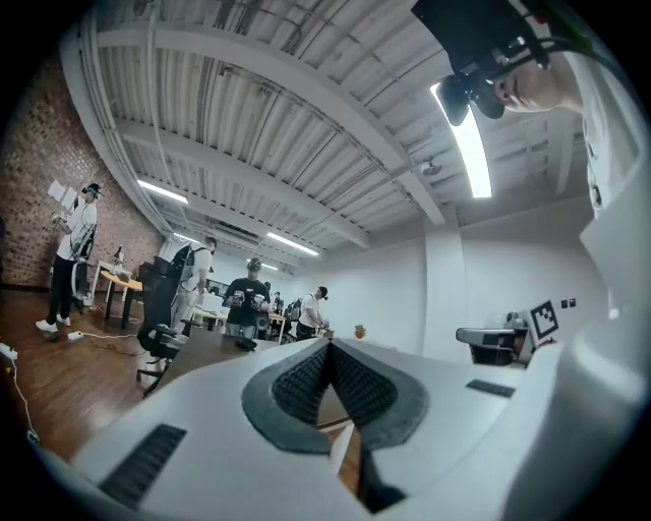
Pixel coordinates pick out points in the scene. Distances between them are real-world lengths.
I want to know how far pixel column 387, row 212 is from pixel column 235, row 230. 3.81 m
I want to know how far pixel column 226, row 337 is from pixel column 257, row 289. 0.63 m
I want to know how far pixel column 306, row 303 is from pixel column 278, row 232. 2.14 m
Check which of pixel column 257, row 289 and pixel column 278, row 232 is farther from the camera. pixel column 278, row 232
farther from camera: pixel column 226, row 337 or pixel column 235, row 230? pixel column 235, row 230
